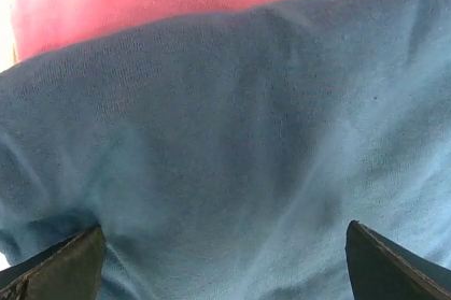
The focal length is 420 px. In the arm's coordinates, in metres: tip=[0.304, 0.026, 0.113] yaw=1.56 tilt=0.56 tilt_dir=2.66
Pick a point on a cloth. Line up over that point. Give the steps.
Cloth: pixel (223, 140)
Where the gripper would land: (223, 235)
Offset right in the image ≈ -0.005 m
Offset up in the image ≈ 0.040 m
Image right, in the arm's axes = (cos(yaw), sin(yaw)) = (cos(1.56), sin(1.56)) = (0.011, 1.000)
Image up, in the arm's axes = (-sin(yaw), cos(yaw)) = (-1.000, 0.011)
Move = offset right × image right + offset up × image up = -0.005 × (0.011, 1.000) + 0.040 × (-1.000, 0.011) = (-0.040, -0.005) m
New position = tip + move = (0.304, 0.026) + (-0.040, -0.005) = (0.264, 0.021) m
Distance to move = √((-0.040)² + (-0.005)²) = 0.040 m
Lined up before the move (within 0.02 m)? 0.040 ≥ 0.02, so no
